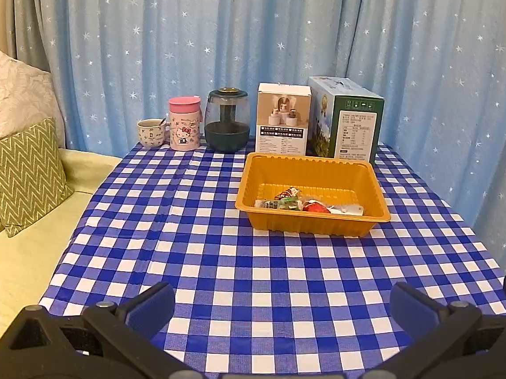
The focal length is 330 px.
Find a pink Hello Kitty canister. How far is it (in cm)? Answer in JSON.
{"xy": [184, 124], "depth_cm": 85.3}
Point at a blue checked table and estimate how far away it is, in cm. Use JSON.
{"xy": [248, 278], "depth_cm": 49.8}
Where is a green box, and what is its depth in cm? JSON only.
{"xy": [347, 124], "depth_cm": 75.0}
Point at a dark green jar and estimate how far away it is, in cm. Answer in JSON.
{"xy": [226, 122], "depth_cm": 88.0}
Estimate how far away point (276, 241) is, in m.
0.582
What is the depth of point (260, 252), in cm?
55.4
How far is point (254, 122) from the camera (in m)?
1.045
